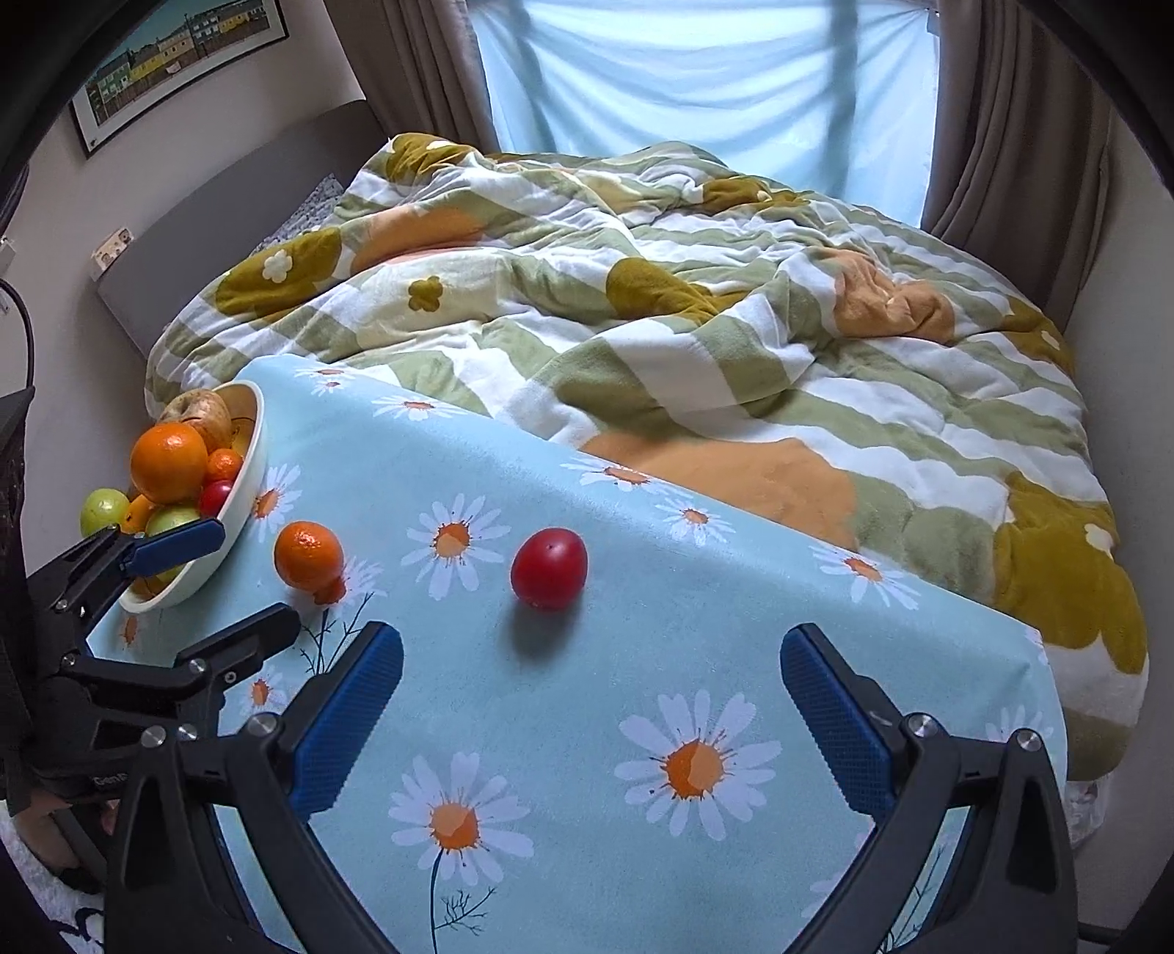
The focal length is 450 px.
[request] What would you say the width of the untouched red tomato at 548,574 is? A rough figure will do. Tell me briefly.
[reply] Somewhere near 0.03m.
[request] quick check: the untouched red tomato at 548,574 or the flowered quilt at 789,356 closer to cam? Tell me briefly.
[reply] The untouched red tomato is closest.
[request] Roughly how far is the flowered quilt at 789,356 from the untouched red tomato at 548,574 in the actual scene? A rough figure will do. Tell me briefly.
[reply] Best guess: 0.42m.
